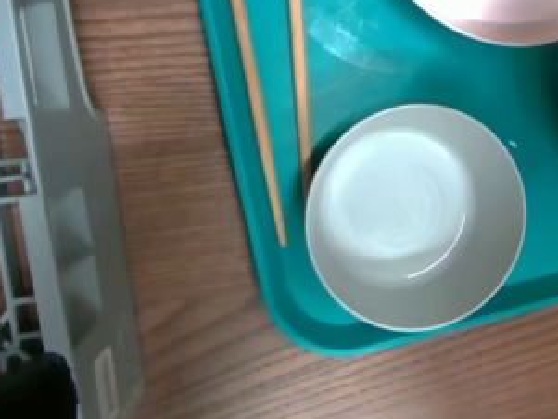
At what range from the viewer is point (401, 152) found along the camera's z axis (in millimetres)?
345

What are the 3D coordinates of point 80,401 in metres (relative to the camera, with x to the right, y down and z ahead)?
(-0.077, 0.076, 0.257)

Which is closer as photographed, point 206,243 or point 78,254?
point 78,254

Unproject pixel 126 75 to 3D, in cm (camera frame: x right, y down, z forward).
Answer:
(-8.1, -7.3, 33.8)

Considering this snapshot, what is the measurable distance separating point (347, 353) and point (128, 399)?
11.9cm

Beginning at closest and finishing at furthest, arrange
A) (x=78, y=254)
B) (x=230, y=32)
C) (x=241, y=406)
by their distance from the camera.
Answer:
1. (x=78, y=254)
2. (x=230, y=32)
3. (x=241, y=406)

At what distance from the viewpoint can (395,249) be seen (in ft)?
1.16

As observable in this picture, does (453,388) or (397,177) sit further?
(453,388)

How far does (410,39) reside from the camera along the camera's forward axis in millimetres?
342

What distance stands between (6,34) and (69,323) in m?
0.11

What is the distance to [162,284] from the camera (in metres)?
0.36

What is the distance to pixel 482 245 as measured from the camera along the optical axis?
33.7 centimetres

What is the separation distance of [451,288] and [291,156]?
118mm

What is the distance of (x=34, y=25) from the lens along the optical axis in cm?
26.7

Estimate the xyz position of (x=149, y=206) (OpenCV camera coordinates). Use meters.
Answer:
(-0.070, -0.002, 0.349)

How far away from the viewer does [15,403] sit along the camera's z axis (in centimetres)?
8.7

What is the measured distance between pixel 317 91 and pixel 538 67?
0.453 feet

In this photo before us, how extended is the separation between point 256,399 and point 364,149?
0.16 metres

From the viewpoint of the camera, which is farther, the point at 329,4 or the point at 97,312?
the point at 329,4

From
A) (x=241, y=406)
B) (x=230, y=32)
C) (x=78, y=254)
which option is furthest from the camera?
(x=241, y=406)

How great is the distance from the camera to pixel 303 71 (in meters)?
0.34

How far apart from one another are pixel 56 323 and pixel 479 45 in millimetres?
267

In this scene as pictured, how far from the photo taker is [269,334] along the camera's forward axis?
36.4 centimetres
